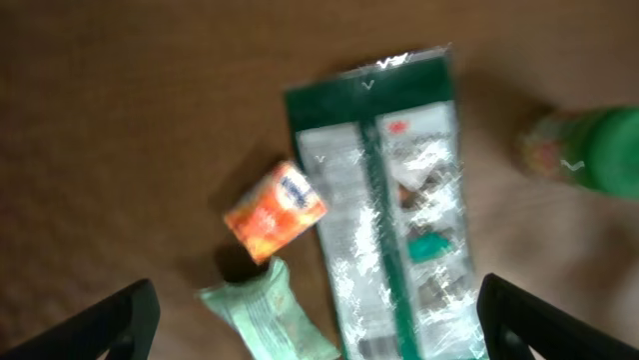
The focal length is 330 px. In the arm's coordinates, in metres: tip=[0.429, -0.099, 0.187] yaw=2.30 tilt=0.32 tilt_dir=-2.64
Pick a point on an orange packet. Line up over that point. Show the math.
Orange packet: at (281, 209)
Going straight down, the gripper lands at: (304, 192)
Offset right in the picture ≈ -0.018 m
Offset up in the picture ≈ -0.012 m
Picture right, in the arm's axes = (cos(yaw), sin(yaw)) = (cos(2.30), sin(2.30)) = (-0.666, 0.746)
Picture up, in the arm's axes = (-sin(yaw), cos(yaw)) = (-0.746, -0.666)
Move = offset right × picture right + offset up × picture up = -0.018 × (-0.666, 0.746) + (-0.012) × (-0.746, -0.666) = (0.021, -0.005) m
Target = tip + move = (0.429, -0.099) + (0.021, -0.005) = (0.450, -0.104) m
Length of the move = √(0.021² + (-0.005)²) = 0.022 m
Lined up already (within 0.02 m)? 0.022 ≥ 0.02, so no
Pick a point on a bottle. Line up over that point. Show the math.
Bottle: at (580, 145)
Going straight down, the gripper lands at: (304, 192)
Offset right in the picture ≈ 0.197 m
Offset up in the picture ≈ 0.040 m
Picture right, in the arm's axes = (cos(yaw), sin(yaw)) = (cos(2.30), sin(2.30)) = (-0.666, 0.746)
Picture up, in the arm's axes = (-sin(yaw), cos(yaw)) = (-0.746, -0.666)
Move = offset right × picture right + offset up × picture up = 0.197 × (-0.666, 0.746) + 0.040 × (-0.746, -0.666) = (-0.161, 0.120) m
Target = tip + move = (0.429, -0.099) + (-0.161, 0.120) = (0.268, 0.021) m
Length of the move = √((-0.161)² + 0.120²) = 0.201 m
Lined up already (within 0.02 m)? 0.201 ≥ 0.02, so no
